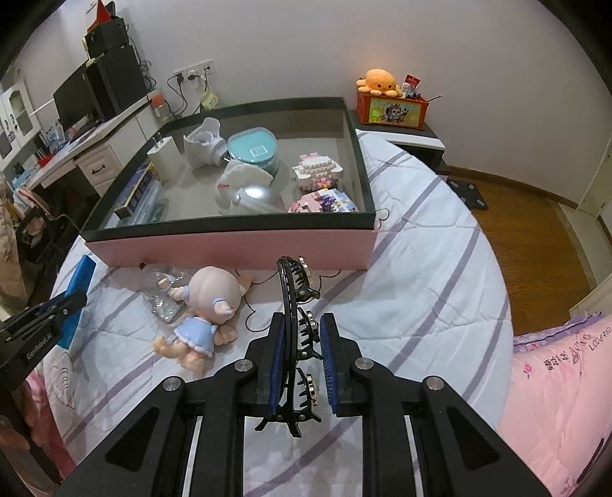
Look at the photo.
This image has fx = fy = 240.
What's the depth of point (393, 93) in this frame, in cm? Roughly 79.3 cm
How far away from the viewer does point (324, 345) sit, in cm? Roughly 9.7 cm
Say how much deeper point (478, 131) sits than point (192, 194). Answer in cm. Roughly 75.6 cm
Please estimate how far point (419, 82) lies from point (292, 208). Answer in cm. Roughly 129.9 cm
How far back from the lens is point (292, 208), in cm? Roughly 19.6 cm
Need the closer of point (419, 82) and point (421, 214) to the camera. Point (421, 214)
Measure how far point (421, 214) and point (478, 131) are from each other. Answer in cm. Roughly 151.2 cm
